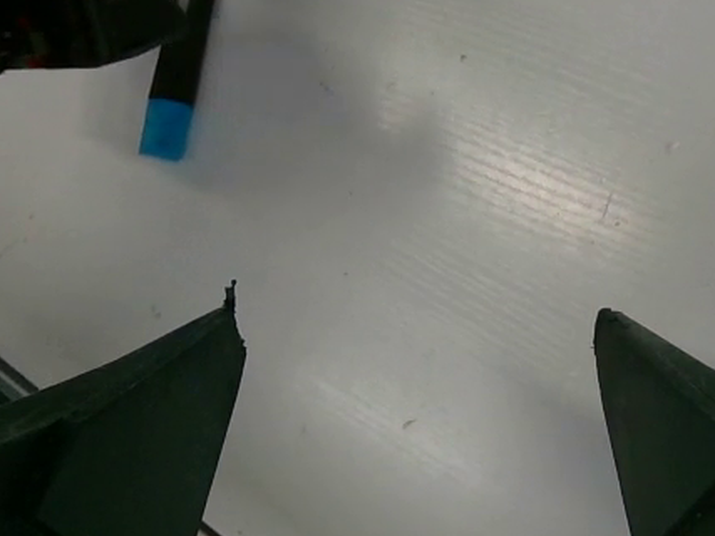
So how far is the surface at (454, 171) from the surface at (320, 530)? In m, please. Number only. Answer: 0.191
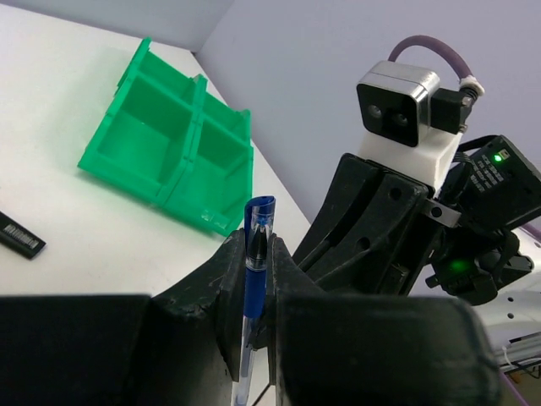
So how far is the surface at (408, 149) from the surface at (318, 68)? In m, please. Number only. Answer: 0.607
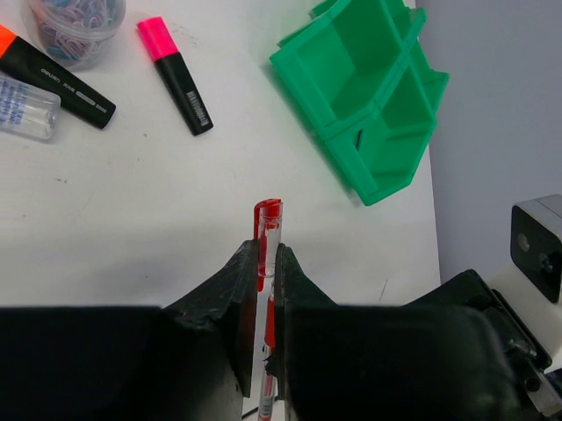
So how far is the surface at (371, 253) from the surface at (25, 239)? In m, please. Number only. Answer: 0.435
